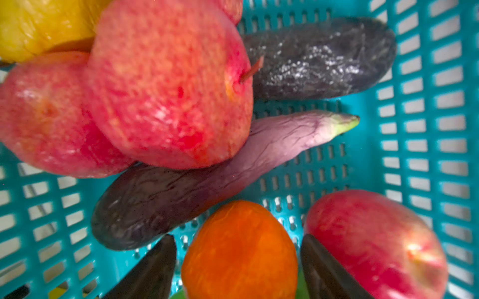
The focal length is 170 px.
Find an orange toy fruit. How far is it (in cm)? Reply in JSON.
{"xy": [240, 262], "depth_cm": 7.2}
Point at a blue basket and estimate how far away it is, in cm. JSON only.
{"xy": [408, 155], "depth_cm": 10.0}
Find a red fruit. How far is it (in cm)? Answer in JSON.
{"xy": [380, 240], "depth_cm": 8.0}
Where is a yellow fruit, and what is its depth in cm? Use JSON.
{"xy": [42, 26], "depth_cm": 7.1}
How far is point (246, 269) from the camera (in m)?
0.071
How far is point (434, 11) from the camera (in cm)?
8.0
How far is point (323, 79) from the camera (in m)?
0.085
